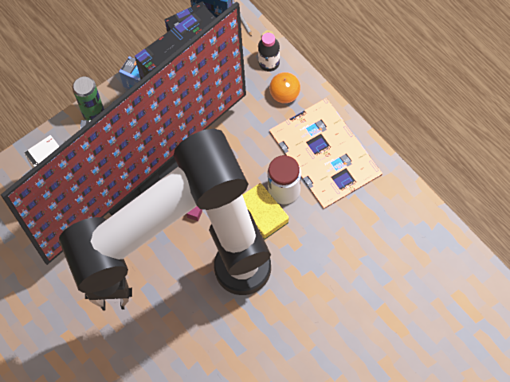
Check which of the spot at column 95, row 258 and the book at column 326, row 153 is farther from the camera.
the book at column 326, row 153
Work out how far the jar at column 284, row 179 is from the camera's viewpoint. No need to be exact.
218 centimetres
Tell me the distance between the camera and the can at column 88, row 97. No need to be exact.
227 centimetres
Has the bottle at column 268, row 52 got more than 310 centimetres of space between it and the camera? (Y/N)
N
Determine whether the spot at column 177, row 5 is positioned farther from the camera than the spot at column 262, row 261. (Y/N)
Y
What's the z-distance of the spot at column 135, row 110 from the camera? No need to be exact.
196 centimetres
